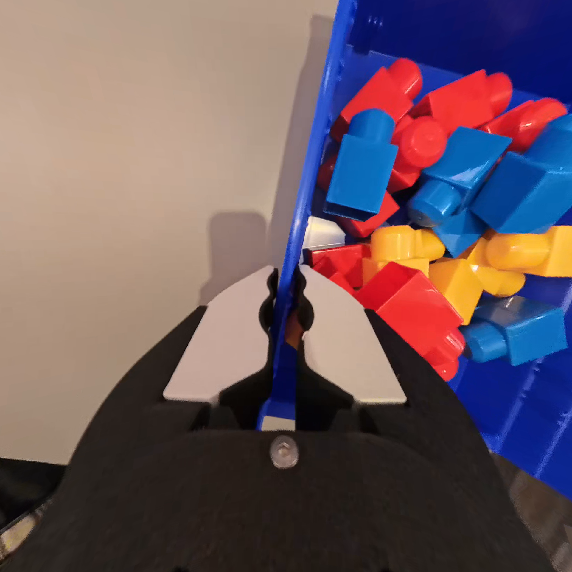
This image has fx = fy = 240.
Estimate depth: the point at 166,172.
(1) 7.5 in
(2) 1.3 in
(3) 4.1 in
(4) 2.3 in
1

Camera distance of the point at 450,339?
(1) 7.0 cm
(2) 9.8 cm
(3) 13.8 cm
3

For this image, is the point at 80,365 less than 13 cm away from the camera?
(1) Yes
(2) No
2

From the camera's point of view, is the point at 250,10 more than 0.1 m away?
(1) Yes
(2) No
1

